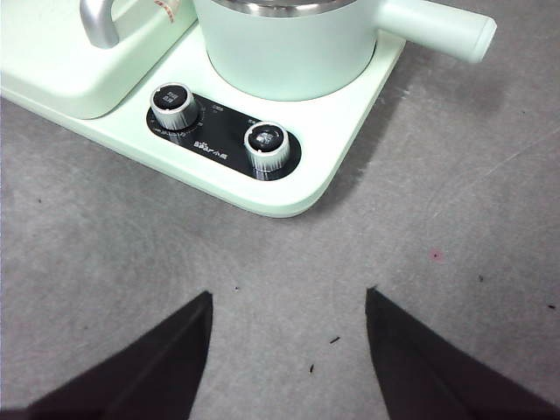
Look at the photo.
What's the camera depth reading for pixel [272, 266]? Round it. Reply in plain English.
Somewhere near 13 in.

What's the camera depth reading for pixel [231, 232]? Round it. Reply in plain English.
Somewhere near 13 in.

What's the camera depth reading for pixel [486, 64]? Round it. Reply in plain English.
Somewhere near 16 in.

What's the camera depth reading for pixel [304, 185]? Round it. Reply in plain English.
Somewhere near 12 in.

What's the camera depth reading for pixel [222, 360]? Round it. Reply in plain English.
Somewhere near 11 in.

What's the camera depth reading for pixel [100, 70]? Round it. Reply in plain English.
Somewhere near 12 in.

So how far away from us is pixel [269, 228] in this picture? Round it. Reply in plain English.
Approximately 13 in.

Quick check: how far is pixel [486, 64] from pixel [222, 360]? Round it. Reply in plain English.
Estimated: 15 in.

